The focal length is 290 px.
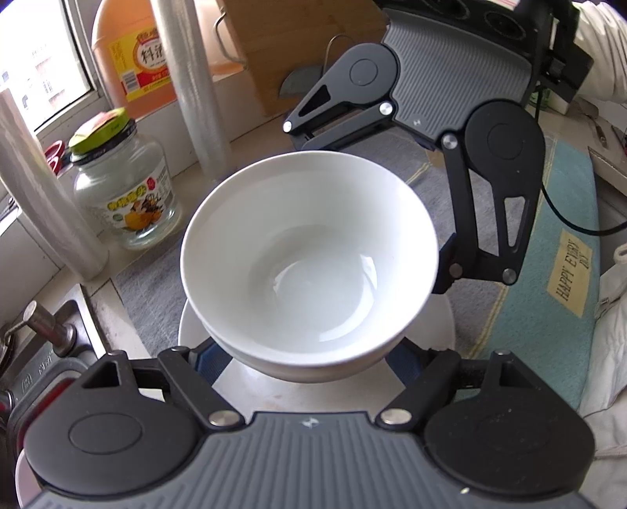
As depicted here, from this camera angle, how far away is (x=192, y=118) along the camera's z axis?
301 mm

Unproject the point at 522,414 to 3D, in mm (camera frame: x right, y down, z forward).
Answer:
(52, 37, 50)

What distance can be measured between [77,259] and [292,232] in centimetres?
28.3

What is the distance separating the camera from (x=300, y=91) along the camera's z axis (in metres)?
0.37

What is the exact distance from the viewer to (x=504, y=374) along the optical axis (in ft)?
0.27

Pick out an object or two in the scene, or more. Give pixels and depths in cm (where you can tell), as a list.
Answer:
- glass jar (125, 188)
- orange bottle (133, 58): 25.4 cm

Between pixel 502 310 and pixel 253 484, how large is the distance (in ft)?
0.83

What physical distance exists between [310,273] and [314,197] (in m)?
0.04

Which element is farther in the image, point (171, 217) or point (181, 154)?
point (181, 154)

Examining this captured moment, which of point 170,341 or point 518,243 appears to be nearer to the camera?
point 518,243

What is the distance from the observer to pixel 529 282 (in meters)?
0.23

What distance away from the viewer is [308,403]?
0.19 m

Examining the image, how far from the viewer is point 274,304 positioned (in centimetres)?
14.7

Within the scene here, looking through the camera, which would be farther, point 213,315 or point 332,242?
point 332,242

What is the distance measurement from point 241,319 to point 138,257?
0.782ft

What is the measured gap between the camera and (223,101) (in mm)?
389

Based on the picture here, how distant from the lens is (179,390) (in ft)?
0.23

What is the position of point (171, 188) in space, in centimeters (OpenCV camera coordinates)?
(-16.3, -8.7, 30.8)
